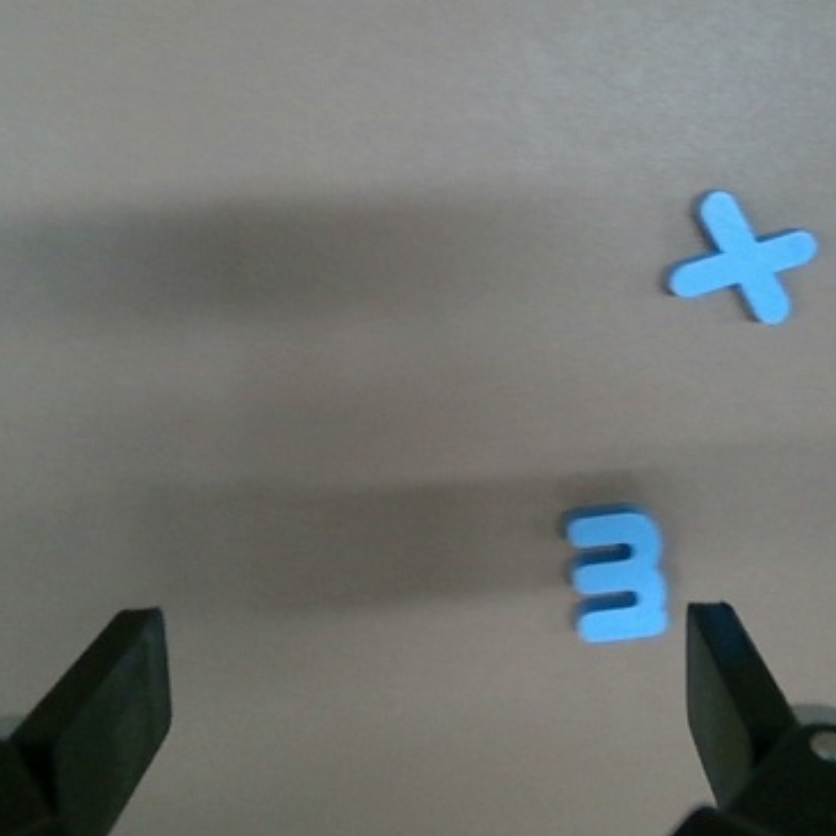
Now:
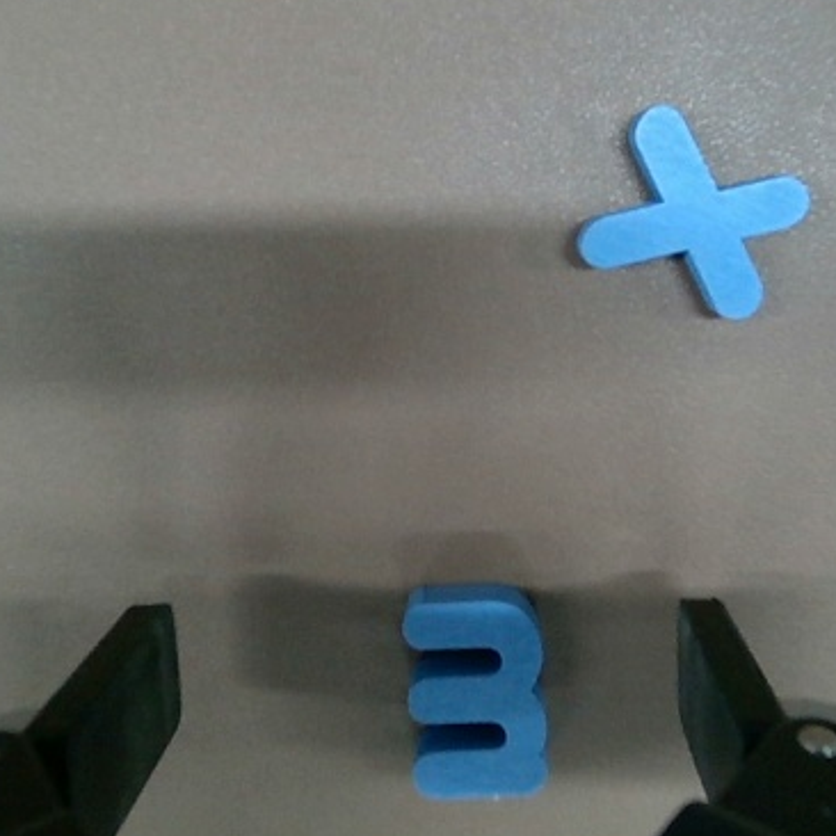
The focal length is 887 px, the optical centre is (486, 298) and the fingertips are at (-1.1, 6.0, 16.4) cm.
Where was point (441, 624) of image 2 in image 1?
[593, 531]
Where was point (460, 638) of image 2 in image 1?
[606, 538]
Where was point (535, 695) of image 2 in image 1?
[657, 570]
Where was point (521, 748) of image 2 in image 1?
[650, 604]
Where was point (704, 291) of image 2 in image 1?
[750, 306]
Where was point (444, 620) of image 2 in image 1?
[594, 528]
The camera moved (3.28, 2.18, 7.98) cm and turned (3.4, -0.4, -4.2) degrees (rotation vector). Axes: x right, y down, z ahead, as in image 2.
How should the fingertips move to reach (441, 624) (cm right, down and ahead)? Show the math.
Same point in image 1: (593, 531)
Lens distortion: small
Without the rotation = (593, 531) rotated by (-3.4, 0.4, 4.2) degrees = (582, 596)
Shift in x = 582 - 441 = 141 px
Pixels from centre = 582 - 486 = 96 px
Depth = (focal length * move right - pixels from centre * move ahead) / shift = (887 * 3.28 - 96 * 7.98) / 141 = (2909.36 - 766.08) / 141 = 2143.28 / 141 = 15.2 cm
Right of the camera = (x - centre x) * depth / focal length = (441 - 486) * 15.2 / 887 = -0.8 cm
Down from the camera = (y - centre y) * depth / focal length = (624 - 298) * 15.2 / 887 = 5.6 cm
Offset = (right, down, depth) - fingertips = (-0.8, 5.6, 15.2) - (-1.1, 6.0, 16.4) = (0.3, -0.4, -1.2) cm
Between the fingers? yes
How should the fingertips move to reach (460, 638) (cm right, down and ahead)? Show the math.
Same point in image 1: (606, 538)
Lens distortion: small
Without the rotation = (606, 538) rotated by (-3.4, 0.4, 4.2) degrees = (594, 604)
Shift in x = 594 - 460 = 134 px
Pixels from centre = 594 - 486 = 108 px
Depth = (focal length * move right - pixels from centre * move ahead) / shift = (887 * 3.28 - 108 * 7.98) / 134 = (2909.36 - 861.84) / 134 = 2047.52 / 134 = 15.3 cm
Right of the camera = (x - centre x) * depth / focal length = (460 - 486) * 15.3 / 887 = -0.4 cm
Down from the camera = (y - centre y) * depth / focal length = (638 - 298) * 15.3 / 887 = 5.9 cm
Offset = (right, down, depth) - fingertips = (-0.4, 5.9, 15.3) - (-1.1, 6.0, 16.4) = (0.7, -0.1, -1.1) cm
Between the fingers? yes
